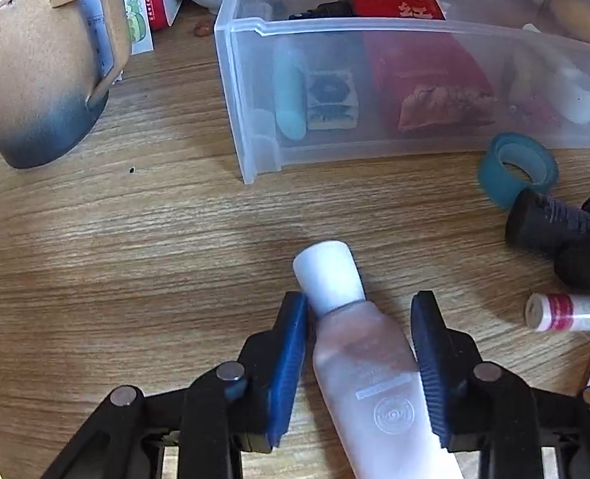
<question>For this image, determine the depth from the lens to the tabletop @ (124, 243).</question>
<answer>15.3 centimeters</answer>
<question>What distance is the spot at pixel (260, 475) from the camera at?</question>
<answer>10.2 centimeters</answer>
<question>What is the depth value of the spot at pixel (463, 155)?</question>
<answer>16.9 centimeters</answer>
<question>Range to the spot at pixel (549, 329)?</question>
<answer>11.0 centimeters</answer>
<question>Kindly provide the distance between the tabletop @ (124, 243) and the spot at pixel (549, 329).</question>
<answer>17.9 centimeters</answer>
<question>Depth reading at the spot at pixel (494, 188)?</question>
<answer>14.9 centimeters</answer>
